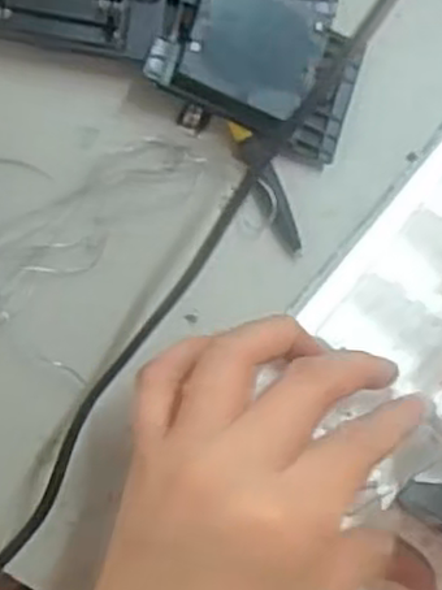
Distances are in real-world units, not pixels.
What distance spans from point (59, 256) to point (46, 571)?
0.403 ft

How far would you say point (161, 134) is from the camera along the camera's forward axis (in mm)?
356

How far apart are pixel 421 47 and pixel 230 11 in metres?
0.086

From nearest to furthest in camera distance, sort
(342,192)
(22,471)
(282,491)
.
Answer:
(282,491) < (22,471) < (342,192)

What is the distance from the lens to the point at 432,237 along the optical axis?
0.355 m

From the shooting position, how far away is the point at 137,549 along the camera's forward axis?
269mm

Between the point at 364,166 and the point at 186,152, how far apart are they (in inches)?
2.91

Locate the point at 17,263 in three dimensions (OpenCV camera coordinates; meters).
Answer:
(-0.079, -0.012, 0.342)

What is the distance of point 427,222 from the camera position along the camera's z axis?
1.161 ft

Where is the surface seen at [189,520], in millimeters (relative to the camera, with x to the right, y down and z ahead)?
(-9, 66, 256)

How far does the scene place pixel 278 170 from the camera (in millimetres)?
358

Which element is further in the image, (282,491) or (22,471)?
(22,471)

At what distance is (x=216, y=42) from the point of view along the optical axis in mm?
343

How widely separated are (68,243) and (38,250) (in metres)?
0.012

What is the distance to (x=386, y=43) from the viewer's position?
37.4 cm

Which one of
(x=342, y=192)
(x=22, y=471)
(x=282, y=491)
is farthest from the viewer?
(x=342, y=192)

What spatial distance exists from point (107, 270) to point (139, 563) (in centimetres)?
12.4

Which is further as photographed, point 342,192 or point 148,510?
point 342,192

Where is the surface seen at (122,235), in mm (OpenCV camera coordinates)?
(-39, -23, 350)

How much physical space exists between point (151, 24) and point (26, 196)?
0.269ft

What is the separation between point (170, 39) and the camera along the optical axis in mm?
341

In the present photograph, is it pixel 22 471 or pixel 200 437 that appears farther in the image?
pixel 22 471

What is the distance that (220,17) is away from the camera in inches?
13.53
